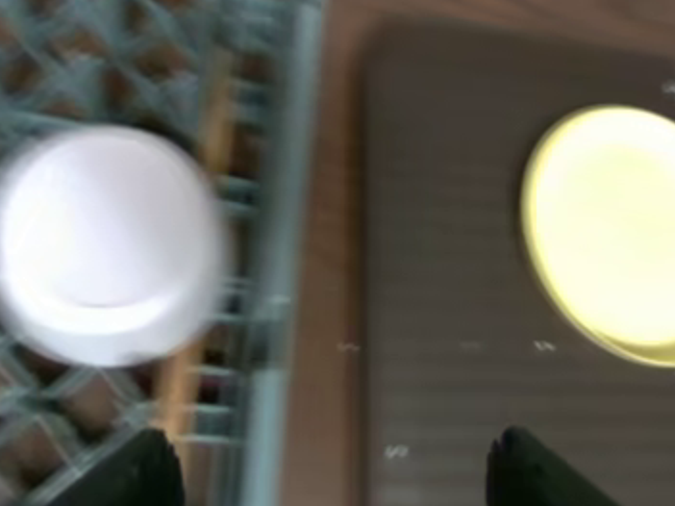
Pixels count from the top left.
Determine the distance from the spot at x=120, y=437 to the spot at x=43, y=245. Answer in cm. No need to be exact. Spell it out. -> twelve centimetres
Determine the distance from the spot at x=547, y=216 to the spot at x=420, y=251. Answer in cm. No need to be exact. Spell it out. -> ten centimetres
Determine the distance from the spot at x=43, y=101 to the spot at x=27, y=445. Answer in cm. No need to be exact. Spell it out. -> twenty centimetres
